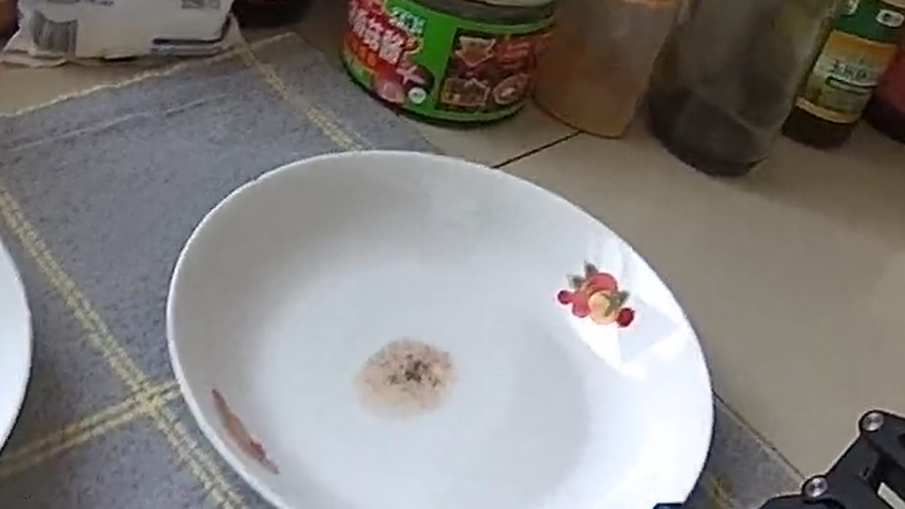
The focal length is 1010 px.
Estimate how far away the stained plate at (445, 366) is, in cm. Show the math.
True size ≈ 17.8 cm
Opposite edges: (184, 251), (694, 482)
Size in pixels = √((694 - 184)² + (482 - 251)²) = 560 px
Distance = focal length × true size / size in pixels = 1010 × 17.8 / 560 = 32.1 cm
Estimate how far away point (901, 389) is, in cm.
38.9
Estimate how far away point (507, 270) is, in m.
0.377
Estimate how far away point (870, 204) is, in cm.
49.2
